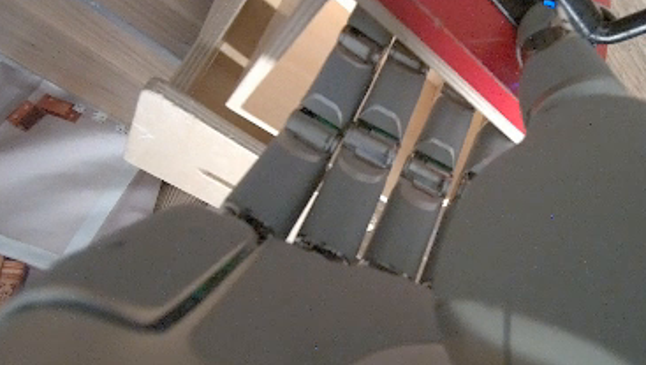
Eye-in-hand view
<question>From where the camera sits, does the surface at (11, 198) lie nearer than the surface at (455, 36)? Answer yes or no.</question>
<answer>No</answer>
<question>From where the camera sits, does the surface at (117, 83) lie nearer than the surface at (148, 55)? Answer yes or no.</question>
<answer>No</answer>
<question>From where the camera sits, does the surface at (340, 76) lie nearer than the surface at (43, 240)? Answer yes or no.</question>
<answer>Yes</answer>
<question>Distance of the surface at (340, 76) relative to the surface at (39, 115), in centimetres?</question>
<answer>61.3 cm</answer>
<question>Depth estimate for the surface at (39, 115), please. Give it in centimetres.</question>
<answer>60.7 cm</answer>
